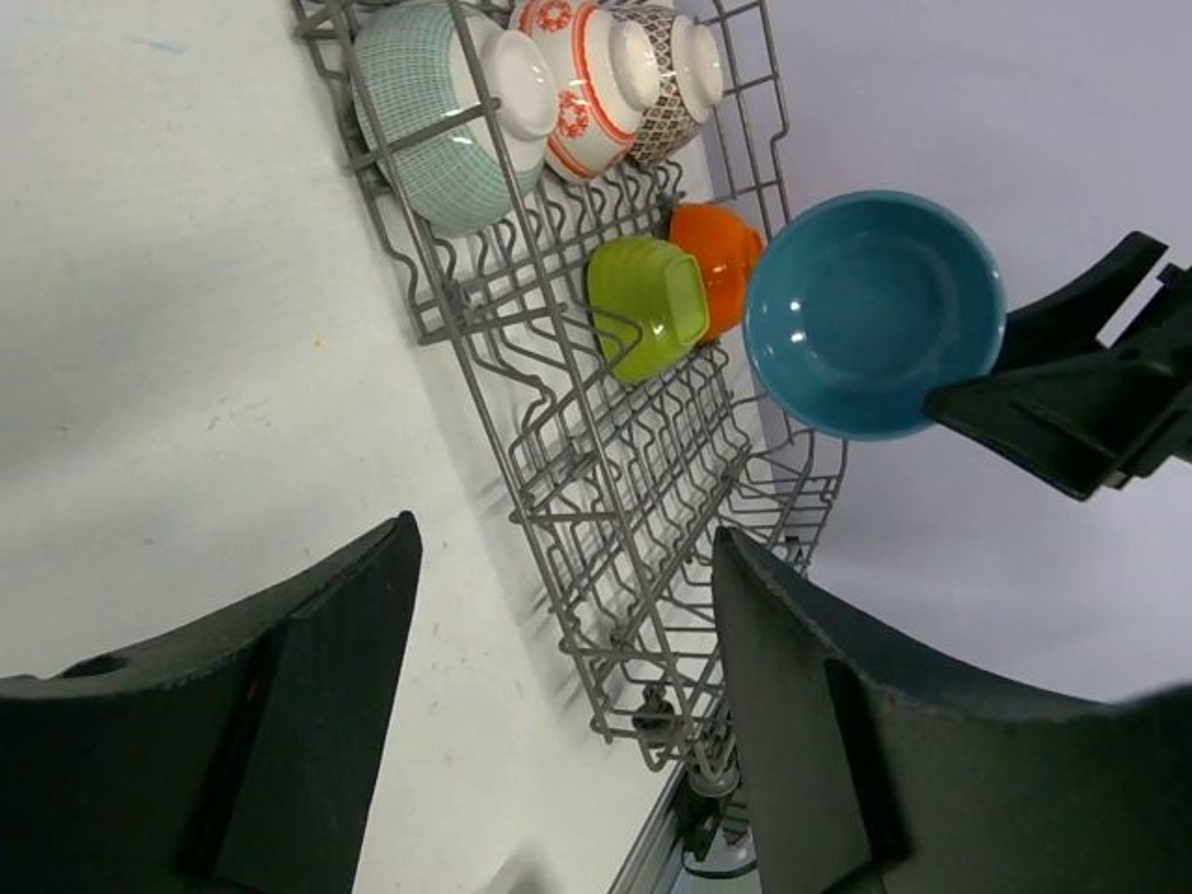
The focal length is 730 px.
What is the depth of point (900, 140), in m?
0.647
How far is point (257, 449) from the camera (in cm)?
29.0
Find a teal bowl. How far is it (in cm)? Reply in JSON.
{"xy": [406, 47], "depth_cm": 31.9}
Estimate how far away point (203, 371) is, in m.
0.272
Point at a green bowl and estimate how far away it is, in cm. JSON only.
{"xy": [643, 280], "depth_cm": 48.3}
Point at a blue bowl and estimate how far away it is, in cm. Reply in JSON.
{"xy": [876, 308], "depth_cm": 35.6}
